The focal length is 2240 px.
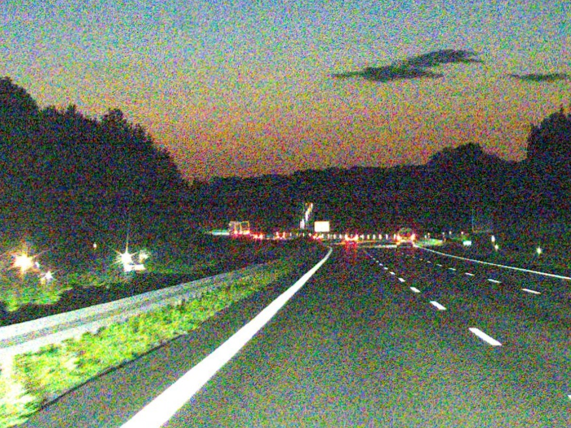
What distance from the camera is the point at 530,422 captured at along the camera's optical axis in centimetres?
1860

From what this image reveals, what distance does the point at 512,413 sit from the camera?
19.4 metres

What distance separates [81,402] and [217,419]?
7.47ft

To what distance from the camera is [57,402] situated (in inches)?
831

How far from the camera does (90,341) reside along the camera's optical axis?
28.6 meters

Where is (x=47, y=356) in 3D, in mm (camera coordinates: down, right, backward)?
(1499, -2517, -23787)

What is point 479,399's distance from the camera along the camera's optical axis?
21305 mm

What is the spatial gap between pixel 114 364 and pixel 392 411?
705 centimetres

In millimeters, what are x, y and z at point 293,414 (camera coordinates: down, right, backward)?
(1705, 65, -19155)

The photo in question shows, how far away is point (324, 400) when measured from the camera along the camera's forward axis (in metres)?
21.1

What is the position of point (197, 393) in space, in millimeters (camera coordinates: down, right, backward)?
(1737, -850, -21802)

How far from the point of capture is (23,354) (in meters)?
20.4

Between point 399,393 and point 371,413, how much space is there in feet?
9.70

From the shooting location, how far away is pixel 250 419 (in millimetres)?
18944

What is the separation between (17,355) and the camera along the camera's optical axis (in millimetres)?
20253
